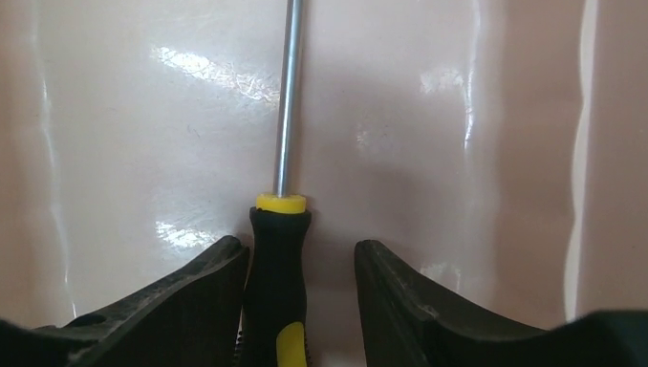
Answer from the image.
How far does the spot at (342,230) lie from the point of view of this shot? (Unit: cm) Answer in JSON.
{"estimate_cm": 13.9}

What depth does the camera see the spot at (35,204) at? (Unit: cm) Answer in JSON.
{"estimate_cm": 13.1}

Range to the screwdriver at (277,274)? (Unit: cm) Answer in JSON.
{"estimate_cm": 12.8}

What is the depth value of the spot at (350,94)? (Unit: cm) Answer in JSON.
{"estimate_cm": 13.3}

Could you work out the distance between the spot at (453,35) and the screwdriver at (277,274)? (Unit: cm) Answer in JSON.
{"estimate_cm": 9.3}

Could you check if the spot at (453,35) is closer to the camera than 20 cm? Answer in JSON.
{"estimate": true}

